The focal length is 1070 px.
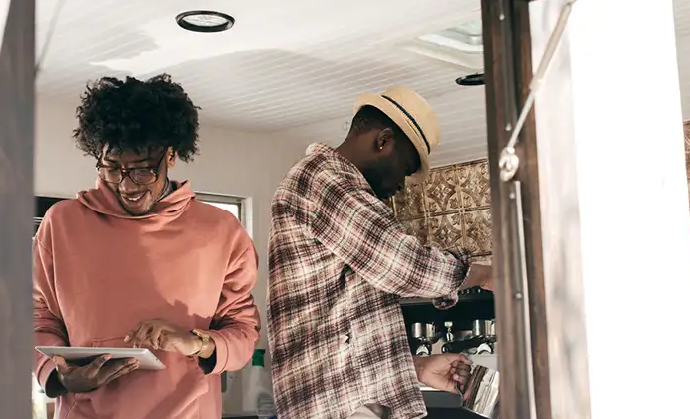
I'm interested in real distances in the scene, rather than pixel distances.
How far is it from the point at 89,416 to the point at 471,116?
3298 mm

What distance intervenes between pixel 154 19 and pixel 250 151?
1.82m

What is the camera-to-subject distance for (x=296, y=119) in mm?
5025

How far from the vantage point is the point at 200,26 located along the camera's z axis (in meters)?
3.62

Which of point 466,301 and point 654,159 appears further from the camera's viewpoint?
point 466,301

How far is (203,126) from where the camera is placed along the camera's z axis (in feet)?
16.6

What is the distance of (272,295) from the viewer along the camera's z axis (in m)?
1.91

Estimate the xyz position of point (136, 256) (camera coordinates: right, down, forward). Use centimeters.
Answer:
(-34, 8, 173)

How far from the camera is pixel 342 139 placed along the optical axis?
5125 millimetres

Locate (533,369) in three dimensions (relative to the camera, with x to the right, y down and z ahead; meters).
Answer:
(0.21, 0.18, 1.23)

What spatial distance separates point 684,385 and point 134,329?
2.77 ft

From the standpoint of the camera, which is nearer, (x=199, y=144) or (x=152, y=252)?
(x=152, y=252)

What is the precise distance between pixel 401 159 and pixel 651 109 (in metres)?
0.56

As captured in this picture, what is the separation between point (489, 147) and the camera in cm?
126

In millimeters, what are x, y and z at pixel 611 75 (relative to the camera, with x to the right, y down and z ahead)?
(384, -194, 1566)

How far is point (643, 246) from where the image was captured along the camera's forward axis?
156cm

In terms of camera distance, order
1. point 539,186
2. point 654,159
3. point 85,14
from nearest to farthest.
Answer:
point 539,186
point 654,159
point 85,14

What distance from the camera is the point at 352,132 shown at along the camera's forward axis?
2.10m

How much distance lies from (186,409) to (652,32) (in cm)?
95

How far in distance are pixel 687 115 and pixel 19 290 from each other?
4.26 metres

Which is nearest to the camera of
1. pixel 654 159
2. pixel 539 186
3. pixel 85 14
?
pixel 539 186

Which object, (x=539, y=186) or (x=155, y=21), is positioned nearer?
(x=539, y=186)

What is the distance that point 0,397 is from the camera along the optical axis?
27.6 inches
